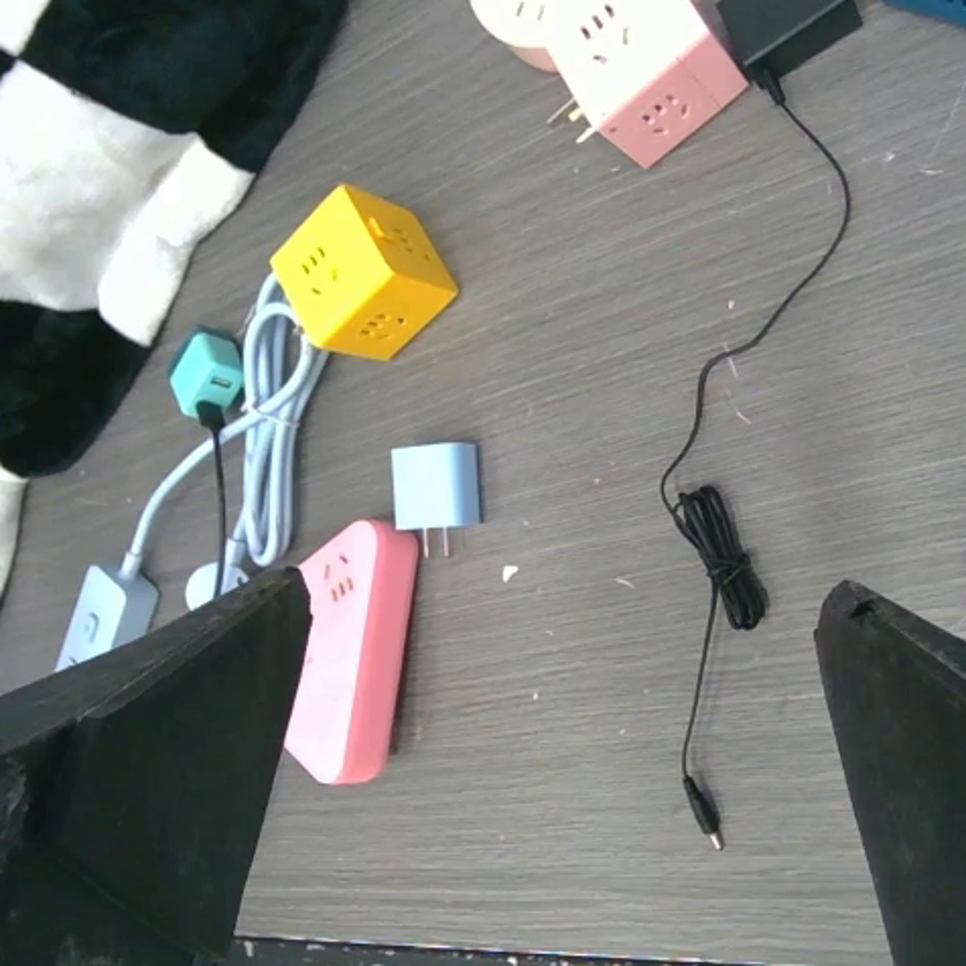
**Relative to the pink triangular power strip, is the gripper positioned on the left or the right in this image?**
right

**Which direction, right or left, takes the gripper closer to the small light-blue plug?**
left

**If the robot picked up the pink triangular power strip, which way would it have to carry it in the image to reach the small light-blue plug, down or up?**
up

